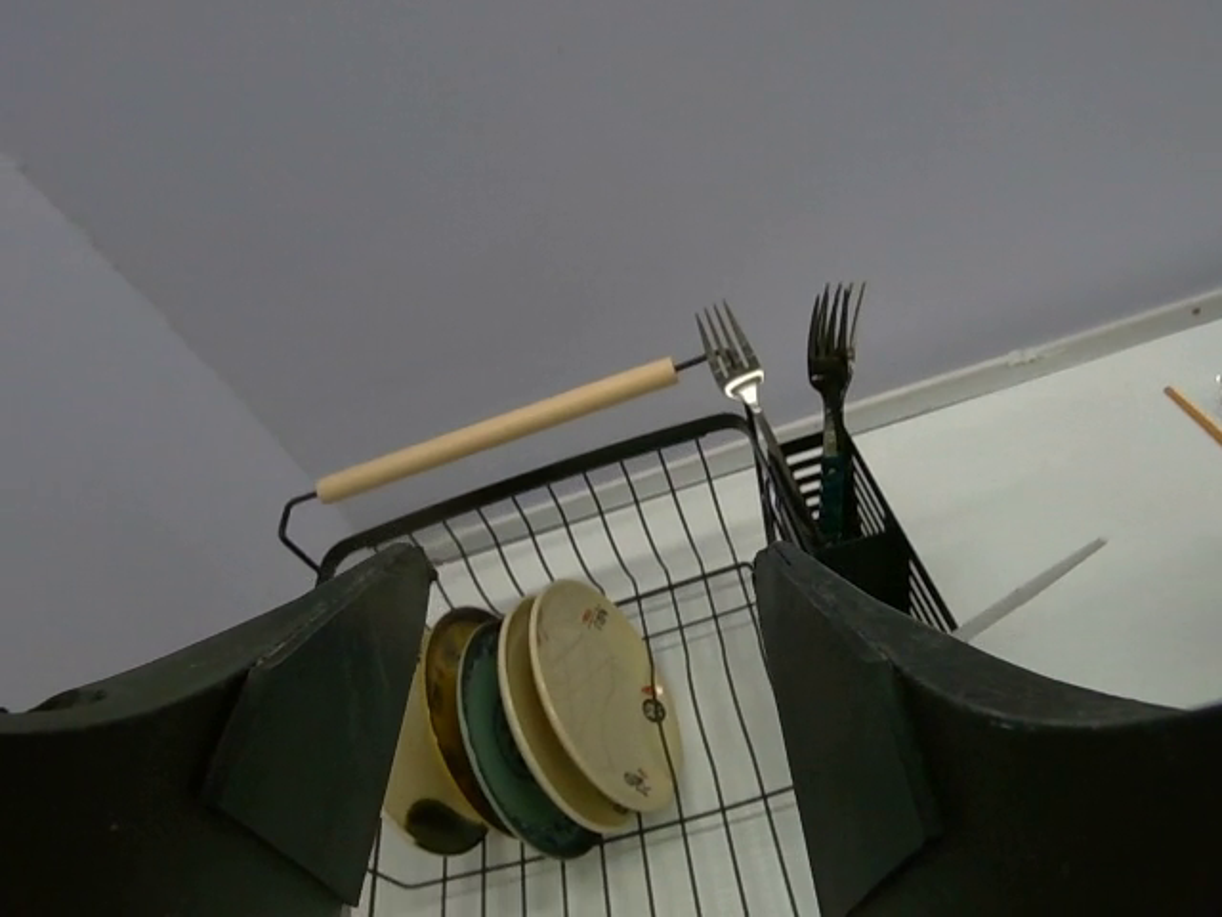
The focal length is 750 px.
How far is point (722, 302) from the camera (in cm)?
59.3
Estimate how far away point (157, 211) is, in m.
0.494
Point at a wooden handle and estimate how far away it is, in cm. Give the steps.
Position in the image: (659, 373)
Edge pixels: (318, 492), (675, 368)
Span in pixels = sqrt((675 - 318)^2 + (492 - 368)^2) = 378 px
Physical span: about 24.6 cm
Depth = focal length * physical span / span in pixels = 750 * 24.6 / 378 = 48.8 cm
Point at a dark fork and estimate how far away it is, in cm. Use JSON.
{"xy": [833, 319], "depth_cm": 40.7}
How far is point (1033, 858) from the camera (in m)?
0.054
